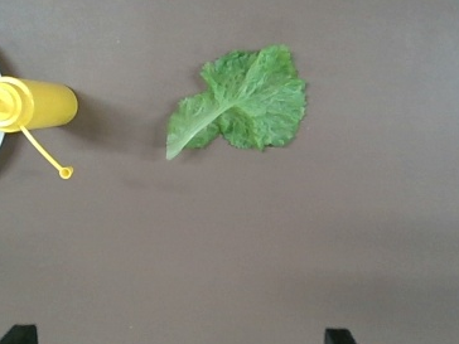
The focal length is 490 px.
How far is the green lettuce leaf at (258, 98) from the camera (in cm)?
54.4
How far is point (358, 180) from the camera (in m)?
0.56
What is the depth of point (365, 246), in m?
0.57
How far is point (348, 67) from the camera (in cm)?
54.7
